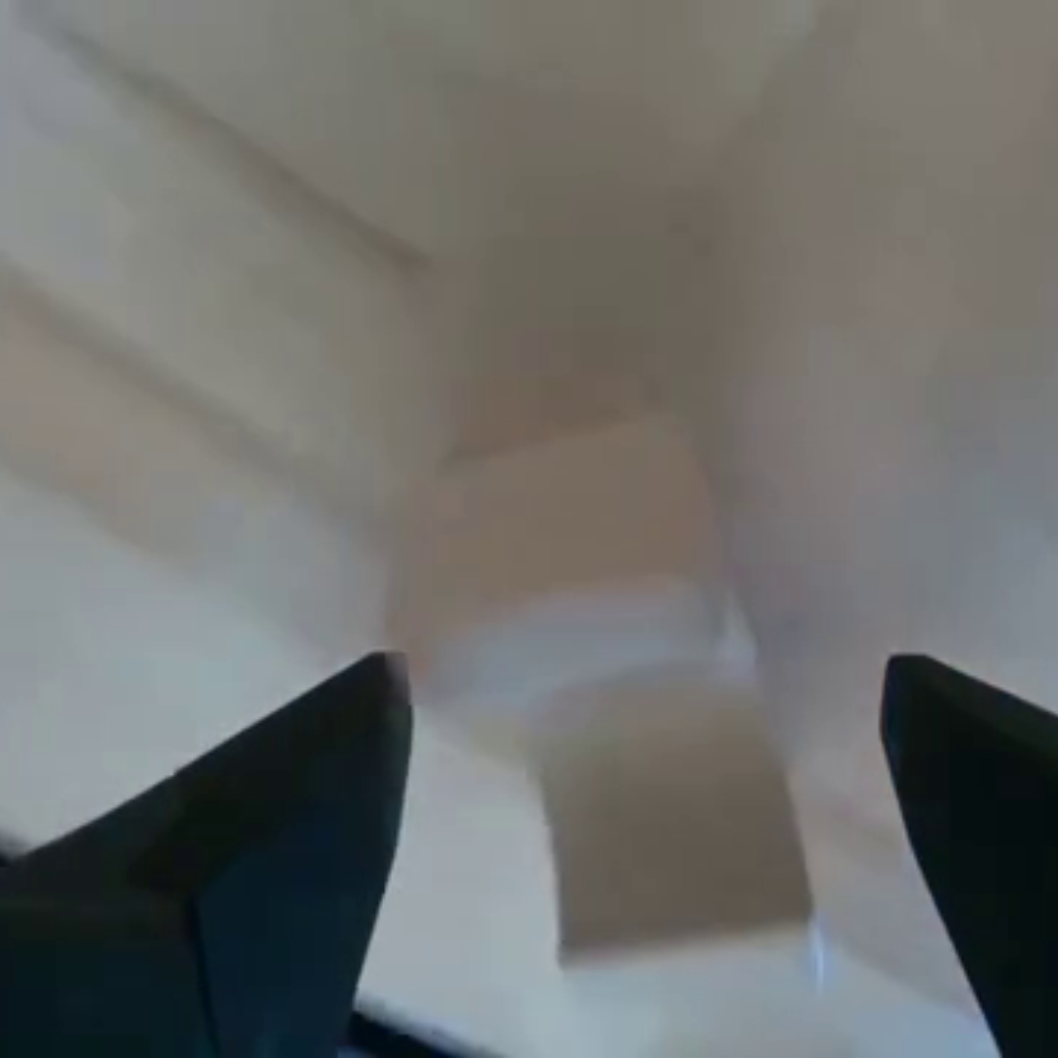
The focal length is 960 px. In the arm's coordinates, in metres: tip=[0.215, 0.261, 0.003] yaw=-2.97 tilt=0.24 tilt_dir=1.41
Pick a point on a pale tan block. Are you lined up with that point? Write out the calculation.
Pale tan block: at (603, 733)
Going straight down, the gripper lands at: (661, 611)
Offset right in the picture ≈ -0.007 m
Offset up in the picture ≈ -0.011 m
Picture right, in the arm's axes = (cos(yaw), sin(yaw)) = (cos(-2.97), sin(-2.97)) = (-0.985, -0.171)
Picture up, in the arm's axes = (-sin(yaw), cos(yaw)) = (0.171, -0.985)
Move = offset right × picture right + offset up × picture up = -0.007 × (-0.985, -0.171) + (-0.011) × (0.171, -0.985) = (0.005, 0.012) m
Goal = tip + move = (0.215, 0.261) + (0.005, 0.012) = (0.220, 0.273) m
Distance to move = √(0.005² + 0.012²) = 0.013 m
Lined up (within 0.02 m)? 0.013 < 0.02, so yes
